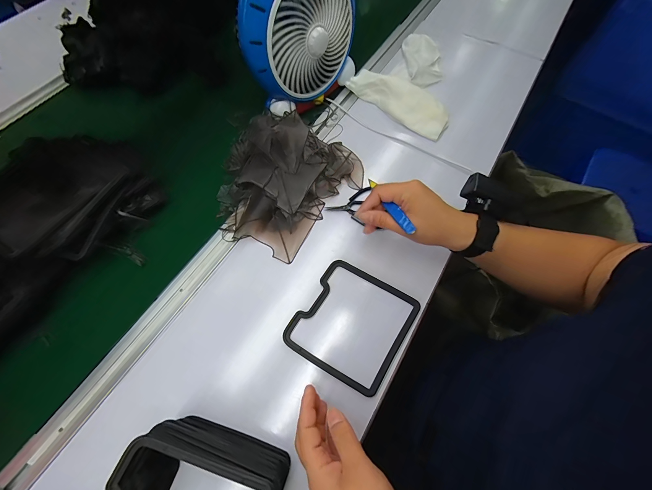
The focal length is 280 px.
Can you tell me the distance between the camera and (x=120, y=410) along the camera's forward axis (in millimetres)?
370

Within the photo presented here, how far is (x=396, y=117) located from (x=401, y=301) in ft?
1.182

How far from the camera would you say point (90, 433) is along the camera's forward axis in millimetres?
353

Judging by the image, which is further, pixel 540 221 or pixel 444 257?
pixel 540 221

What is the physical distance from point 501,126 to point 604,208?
0.320m

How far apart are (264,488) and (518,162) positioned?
0.872m

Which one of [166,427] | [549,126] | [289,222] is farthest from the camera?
[549,126]

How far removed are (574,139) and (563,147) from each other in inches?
1.91

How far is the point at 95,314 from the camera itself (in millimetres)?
520

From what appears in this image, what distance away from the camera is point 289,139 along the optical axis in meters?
0.462

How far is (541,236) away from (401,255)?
175mm

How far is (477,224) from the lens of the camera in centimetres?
34.2

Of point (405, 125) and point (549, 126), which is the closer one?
point (405, 125)

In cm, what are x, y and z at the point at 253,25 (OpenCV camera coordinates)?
(-10.5, -31.8, 40.7)

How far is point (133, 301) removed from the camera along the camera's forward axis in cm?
56.0

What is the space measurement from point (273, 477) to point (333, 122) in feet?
1.801

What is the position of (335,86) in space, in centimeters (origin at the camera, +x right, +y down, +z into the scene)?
(2.0, -32.3, 57.2)

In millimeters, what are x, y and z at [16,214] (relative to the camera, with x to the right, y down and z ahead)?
(-417, -40, 377)

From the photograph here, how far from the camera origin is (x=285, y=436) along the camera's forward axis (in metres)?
0.341

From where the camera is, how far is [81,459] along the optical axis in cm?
34.6

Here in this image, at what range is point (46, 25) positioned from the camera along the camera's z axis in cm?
67.7

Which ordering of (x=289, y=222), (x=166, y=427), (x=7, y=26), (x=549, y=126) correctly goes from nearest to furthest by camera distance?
(x=166, y=427)
(x=289, y=222)
(x=7, y=26)
(x=549, y=126)
